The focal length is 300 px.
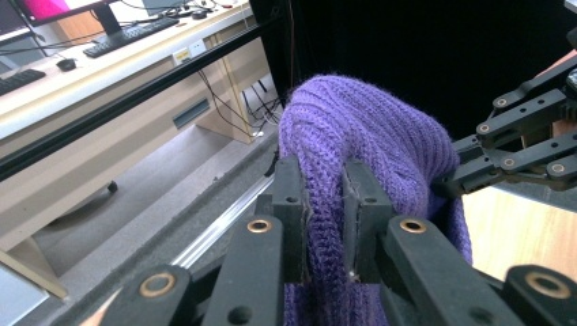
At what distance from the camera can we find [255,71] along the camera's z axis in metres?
1.683

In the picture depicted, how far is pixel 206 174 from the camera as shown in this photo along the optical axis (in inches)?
64.51

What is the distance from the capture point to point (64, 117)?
3.388 ft

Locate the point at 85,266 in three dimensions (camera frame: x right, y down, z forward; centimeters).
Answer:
(-91.6, 46.7, 131.5)

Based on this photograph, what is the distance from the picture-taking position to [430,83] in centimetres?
126.9

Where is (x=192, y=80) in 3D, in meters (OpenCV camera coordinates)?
(-0.455, -0.390, 1.391)

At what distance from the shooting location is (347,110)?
11.9 centimetres

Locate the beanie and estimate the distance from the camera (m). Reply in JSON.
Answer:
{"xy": [368, 143], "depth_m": 0.116}

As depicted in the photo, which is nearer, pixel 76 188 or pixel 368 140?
pixel 368 140

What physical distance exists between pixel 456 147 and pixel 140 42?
4.584 ft

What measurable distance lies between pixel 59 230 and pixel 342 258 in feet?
6.262

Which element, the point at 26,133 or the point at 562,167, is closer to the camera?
the point at 562,167

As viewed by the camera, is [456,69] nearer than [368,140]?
No

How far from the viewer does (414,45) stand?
1202mm

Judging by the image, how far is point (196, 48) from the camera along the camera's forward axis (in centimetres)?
132.5

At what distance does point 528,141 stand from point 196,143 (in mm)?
1847

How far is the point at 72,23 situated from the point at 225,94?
818 mm

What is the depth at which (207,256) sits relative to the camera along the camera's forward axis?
123.4 cm

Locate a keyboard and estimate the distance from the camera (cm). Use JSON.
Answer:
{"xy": [132, 33], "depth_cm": 134.5}
